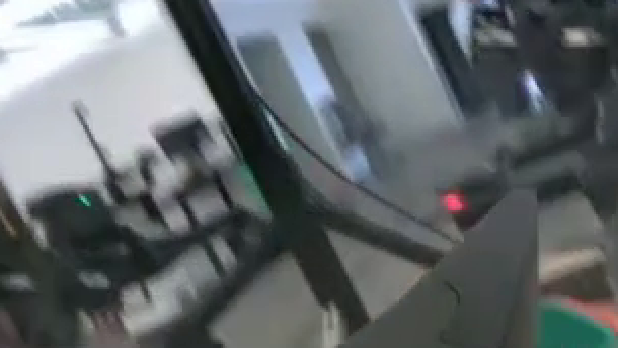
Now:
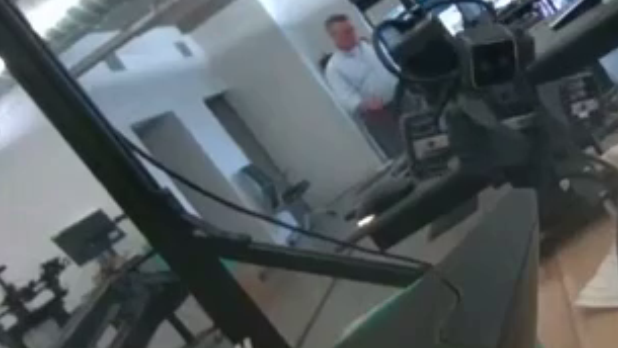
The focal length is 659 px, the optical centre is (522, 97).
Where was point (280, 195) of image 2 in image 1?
[358, 135]
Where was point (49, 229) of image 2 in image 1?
[148, 119]
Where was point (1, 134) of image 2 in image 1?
[129, 34]
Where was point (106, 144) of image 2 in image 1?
[243, 101]
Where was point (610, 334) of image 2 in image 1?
out of view
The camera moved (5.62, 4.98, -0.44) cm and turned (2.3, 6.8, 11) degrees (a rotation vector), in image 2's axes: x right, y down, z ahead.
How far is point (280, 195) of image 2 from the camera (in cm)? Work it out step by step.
Same point in image 1: (358, 135)
Lens distortion: small
Corrected for the turn = (358, 135) rotated by (-2.3, -6.8, -11) degrees = (285, 203)
Shift in y = 203 − 195 = 8 px, too small to triangulate
Depth by eye ≈ 545.8 cm
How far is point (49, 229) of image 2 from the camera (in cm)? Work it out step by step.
Same point in image 1: (148, 119)
Lens distortion: too large to triangulate
Depth by eye ≈ 435.9 cm
